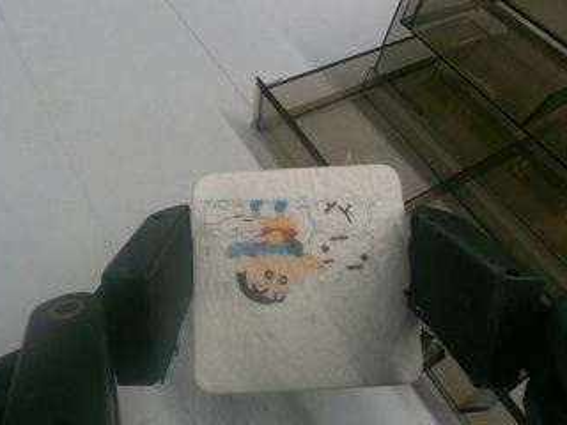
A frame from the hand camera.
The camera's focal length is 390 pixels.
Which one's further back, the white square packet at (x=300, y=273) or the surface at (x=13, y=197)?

surface at (x=13, y=197)

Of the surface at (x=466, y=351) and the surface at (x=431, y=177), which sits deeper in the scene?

surface at (x=431, y=177)

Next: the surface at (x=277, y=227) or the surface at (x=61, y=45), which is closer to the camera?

surface at (x=277, y=227)

